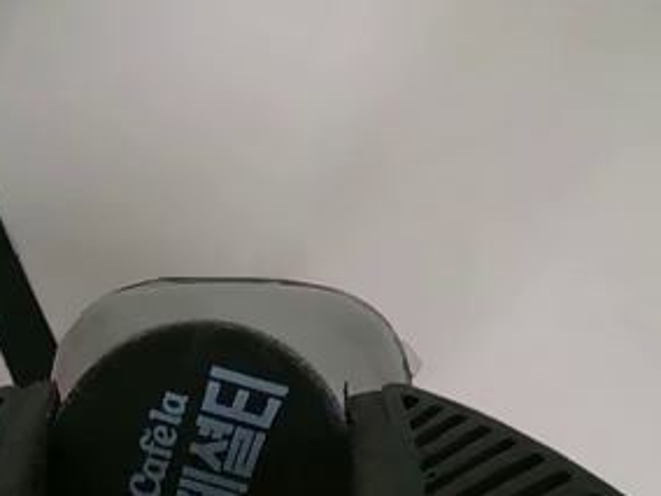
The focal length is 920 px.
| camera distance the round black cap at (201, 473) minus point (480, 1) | -0.246 meters |
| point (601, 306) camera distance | 0.316 meters |
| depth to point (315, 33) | 0.346 meters |
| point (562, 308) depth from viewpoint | 0.315 meters |
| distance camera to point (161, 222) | 0.321 meters |
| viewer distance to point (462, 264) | 0.319 meters |
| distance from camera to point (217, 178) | 0.327 meters |
